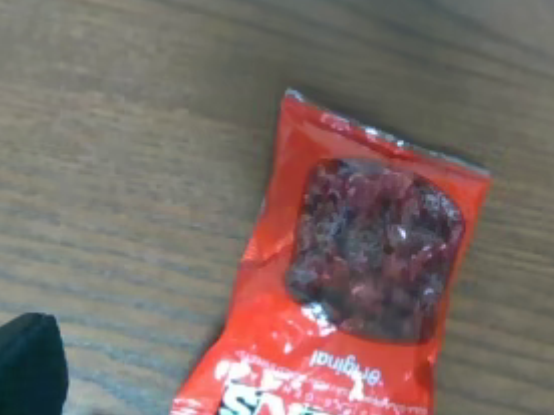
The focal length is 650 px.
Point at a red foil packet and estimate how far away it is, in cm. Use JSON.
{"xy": [306, 395], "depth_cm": 27.1}
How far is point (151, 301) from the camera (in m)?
0.296
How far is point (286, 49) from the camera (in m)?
0.347
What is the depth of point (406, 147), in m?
0.320
